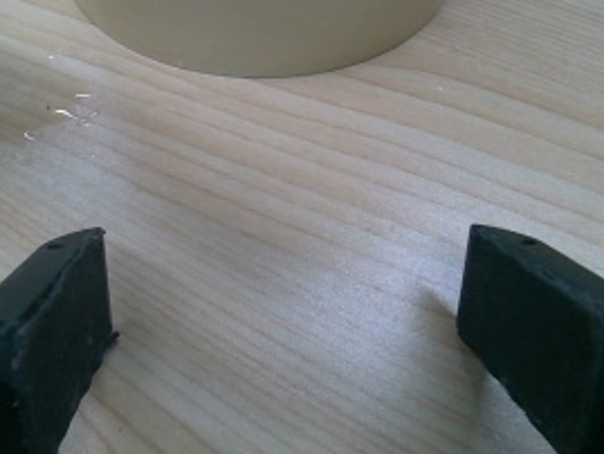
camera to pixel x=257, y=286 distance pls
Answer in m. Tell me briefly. Looking through the camera, pixel x=257, y=286 is about 0.108 m away.
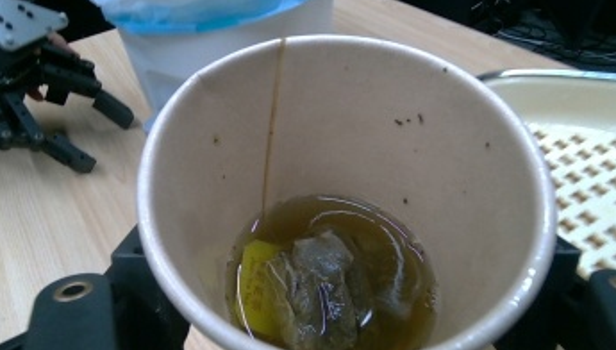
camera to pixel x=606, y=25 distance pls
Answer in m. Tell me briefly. Looking through the camera, pixel x=606, y=25 is about 1.771 m away.
